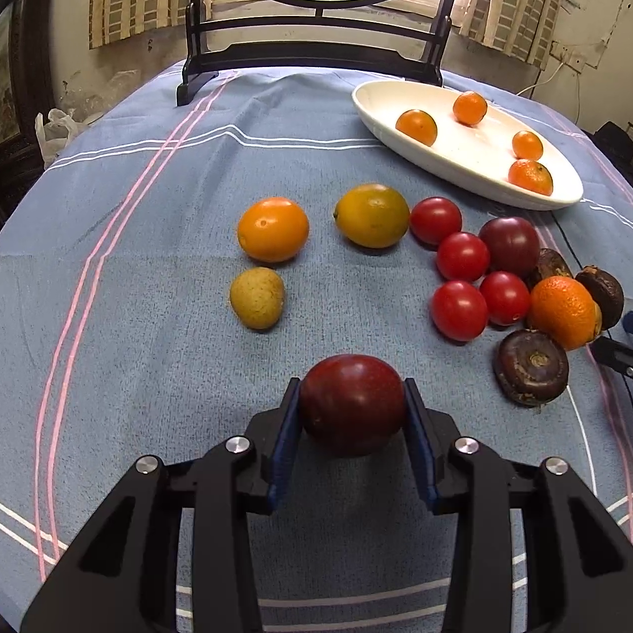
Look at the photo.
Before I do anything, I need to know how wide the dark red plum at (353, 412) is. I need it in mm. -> Probably around 35 millimetres.
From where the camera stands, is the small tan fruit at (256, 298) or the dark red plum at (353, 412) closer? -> The dark red plum is the nearer one.
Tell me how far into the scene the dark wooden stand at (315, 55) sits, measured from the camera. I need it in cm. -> Roughly 31.7 centimetres.
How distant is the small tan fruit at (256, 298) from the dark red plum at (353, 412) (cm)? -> Roughly 6.6 centimetres in a straight line.
